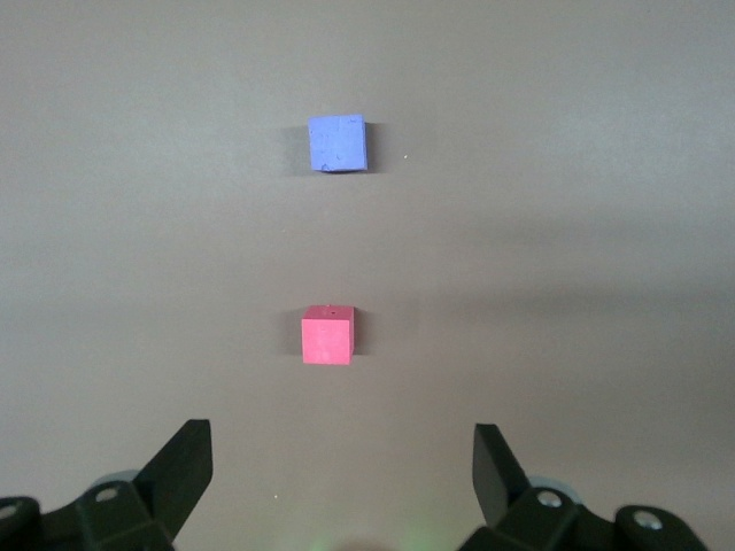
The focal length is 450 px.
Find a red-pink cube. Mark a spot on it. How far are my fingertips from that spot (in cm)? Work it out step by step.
Where the fingertips would meet: at (343, 448), depth ≈ 16.4 cm
Red-pink cube: at (327, 336), depth ≈ 55.1 cm
Ahead = object depth - fingertip depth = 55.1 - 16.4 = 38.7 cm
Right of the fingertips ≈ -4.3 cm
Down from the fingertips ≈ 0.8 cm
Straight-line distance = √(ahead² + right² + down²) = √(38.7² + (-4.3)² + 0.8²) = 38.9 cm
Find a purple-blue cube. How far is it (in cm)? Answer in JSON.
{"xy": [337, 144], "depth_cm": 49.8}
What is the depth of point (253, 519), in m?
0.686
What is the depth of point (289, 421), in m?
0.645
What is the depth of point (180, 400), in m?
0.646
